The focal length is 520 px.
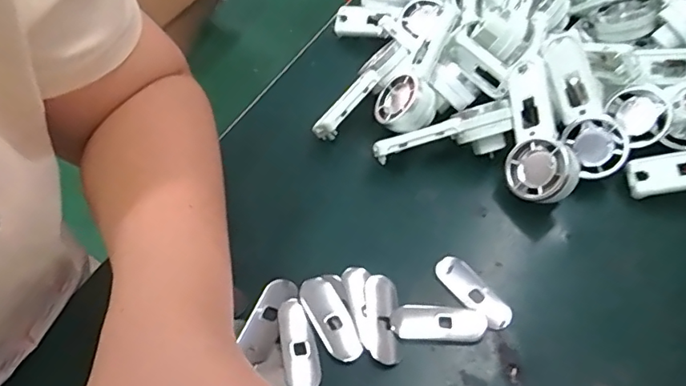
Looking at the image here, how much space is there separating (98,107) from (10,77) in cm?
7.5

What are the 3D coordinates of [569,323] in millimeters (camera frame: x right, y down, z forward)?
(125, 72, 285)

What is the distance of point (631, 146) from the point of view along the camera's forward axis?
337mm

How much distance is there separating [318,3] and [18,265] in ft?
5.313

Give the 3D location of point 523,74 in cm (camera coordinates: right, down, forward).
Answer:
(11.9, -7.8, 33.9)

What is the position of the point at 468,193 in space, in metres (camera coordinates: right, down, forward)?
(0.083, 0.000, 0.341)

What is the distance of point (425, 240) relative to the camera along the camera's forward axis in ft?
1.037

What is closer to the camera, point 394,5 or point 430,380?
point 430,380

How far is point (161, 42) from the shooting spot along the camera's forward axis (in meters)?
0.312

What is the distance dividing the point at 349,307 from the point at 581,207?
17.2cm

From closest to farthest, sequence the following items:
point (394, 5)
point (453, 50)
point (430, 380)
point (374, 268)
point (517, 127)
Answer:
1. point (430, 380)
2. point (374, 268)
3. point (517, 127)
4. point (453, 50)
5. point (394, 5)

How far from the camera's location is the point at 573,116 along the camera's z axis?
0.334 metres

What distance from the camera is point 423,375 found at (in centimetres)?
26.5

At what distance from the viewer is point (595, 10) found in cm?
38.7

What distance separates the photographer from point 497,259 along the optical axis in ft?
1.015

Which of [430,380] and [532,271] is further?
[532,271]

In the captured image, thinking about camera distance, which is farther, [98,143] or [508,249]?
[508,249]

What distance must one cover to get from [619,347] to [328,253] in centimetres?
16.7

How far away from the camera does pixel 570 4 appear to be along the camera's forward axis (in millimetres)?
396

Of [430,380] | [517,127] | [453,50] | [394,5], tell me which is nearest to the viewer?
[430,380]

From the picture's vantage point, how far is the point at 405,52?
1.250 feet

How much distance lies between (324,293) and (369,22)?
9.55 inches

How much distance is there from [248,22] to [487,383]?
1558mm
